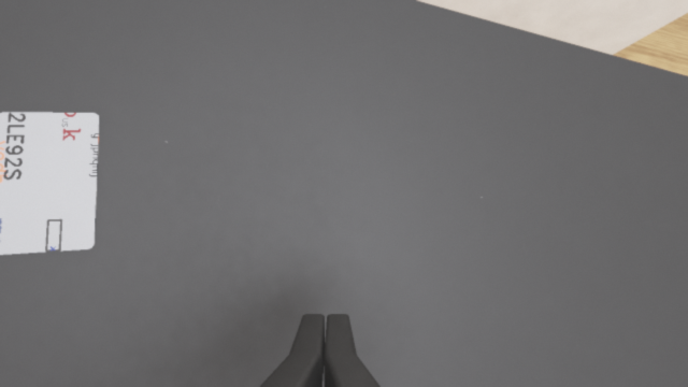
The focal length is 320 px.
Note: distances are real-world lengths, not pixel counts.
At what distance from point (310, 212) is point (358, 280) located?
0.190ft

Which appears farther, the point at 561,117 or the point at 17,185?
the point at 561,117

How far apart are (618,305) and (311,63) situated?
0.31 meters

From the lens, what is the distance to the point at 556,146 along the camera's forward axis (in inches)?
10.64

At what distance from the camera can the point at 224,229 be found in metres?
0.21

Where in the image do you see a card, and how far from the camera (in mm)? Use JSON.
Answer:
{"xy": [47, 181], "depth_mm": 194}

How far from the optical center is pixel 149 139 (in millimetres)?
210

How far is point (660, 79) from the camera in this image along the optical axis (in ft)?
1.00

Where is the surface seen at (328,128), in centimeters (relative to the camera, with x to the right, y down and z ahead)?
(-1.1, -4.8, 23.4)

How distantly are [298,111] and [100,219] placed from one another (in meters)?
0.14

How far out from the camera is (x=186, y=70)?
0.22 metres

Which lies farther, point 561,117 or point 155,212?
point 561,117

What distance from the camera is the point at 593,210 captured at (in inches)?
10.56

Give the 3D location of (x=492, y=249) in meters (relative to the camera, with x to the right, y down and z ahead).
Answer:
(0.114, 0.043, 0.245)

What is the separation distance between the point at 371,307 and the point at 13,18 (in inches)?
11.79

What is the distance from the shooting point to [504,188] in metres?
0.26

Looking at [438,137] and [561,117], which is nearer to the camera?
[438,137]

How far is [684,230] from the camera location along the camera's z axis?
0.28m
